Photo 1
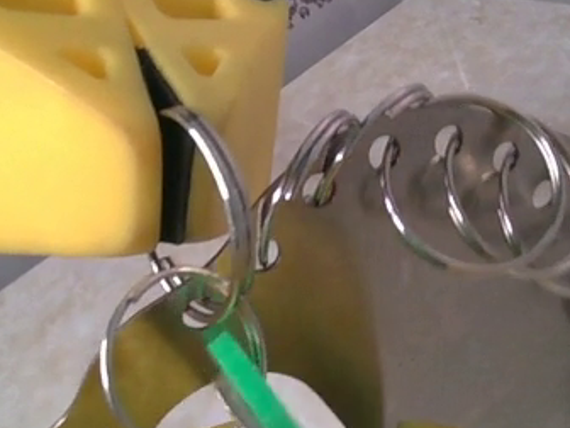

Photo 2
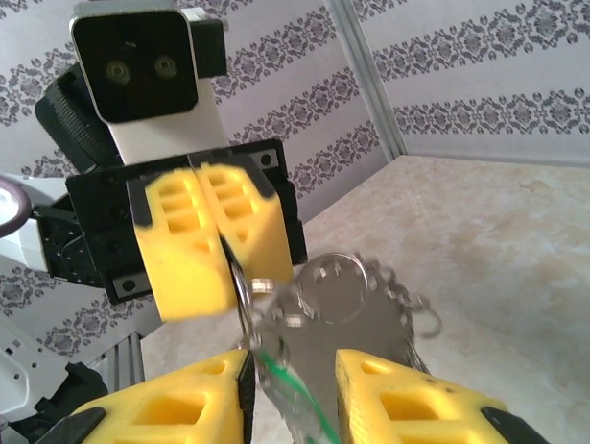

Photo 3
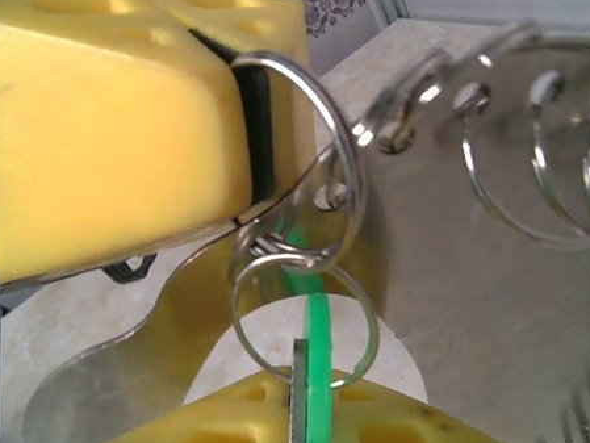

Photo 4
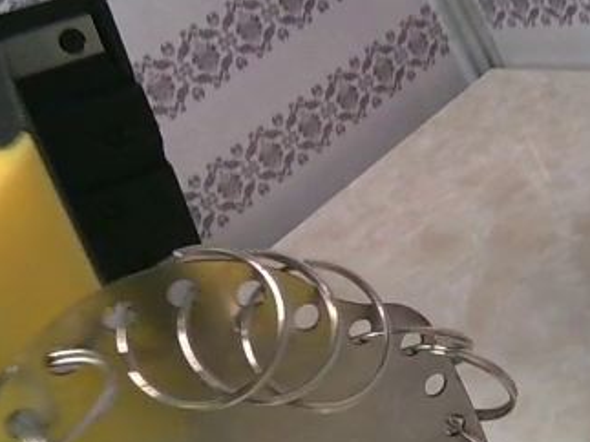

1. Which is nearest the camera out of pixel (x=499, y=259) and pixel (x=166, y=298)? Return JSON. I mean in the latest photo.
{"estimate": "pixel (x=166, y=298)"}
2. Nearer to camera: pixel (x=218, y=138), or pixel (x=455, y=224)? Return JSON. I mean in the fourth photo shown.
{"estimate": "pixel (x=455, y=224)"}
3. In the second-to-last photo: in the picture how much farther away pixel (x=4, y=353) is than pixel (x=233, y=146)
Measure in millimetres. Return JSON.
{"estimate_mm": 554}
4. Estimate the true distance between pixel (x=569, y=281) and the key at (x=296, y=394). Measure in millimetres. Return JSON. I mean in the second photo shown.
{"estimate_mm": 411}
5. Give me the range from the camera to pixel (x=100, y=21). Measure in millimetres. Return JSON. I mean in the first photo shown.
{"estimate_mm": 79}
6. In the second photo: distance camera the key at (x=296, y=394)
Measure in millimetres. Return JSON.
{"estimate_mm": 116}
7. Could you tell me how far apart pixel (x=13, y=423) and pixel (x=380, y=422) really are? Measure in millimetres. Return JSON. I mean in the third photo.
{"estimate_mm": 542}
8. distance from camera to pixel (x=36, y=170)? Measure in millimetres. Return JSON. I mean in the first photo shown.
{"estimate_mm": 73}
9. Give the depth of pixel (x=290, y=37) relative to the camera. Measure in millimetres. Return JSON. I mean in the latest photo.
{"estimate_mm": 831}
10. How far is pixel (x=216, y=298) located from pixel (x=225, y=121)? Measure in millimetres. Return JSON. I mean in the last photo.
{"estimate_mm": 695}
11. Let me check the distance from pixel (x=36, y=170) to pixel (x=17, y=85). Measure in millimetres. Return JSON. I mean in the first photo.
{"estimate_mm": 9}
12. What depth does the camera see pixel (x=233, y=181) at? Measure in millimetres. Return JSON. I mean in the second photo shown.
{"estimate_mm": 149}
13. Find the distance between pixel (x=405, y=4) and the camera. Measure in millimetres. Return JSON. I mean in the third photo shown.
{"estimate_mm": 794}
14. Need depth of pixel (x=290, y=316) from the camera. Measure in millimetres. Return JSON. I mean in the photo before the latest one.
{"estimate_mm": 433}
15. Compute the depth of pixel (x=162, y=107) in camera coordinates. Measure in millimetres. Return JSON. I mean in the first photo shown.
{"estimate_mm": 74}
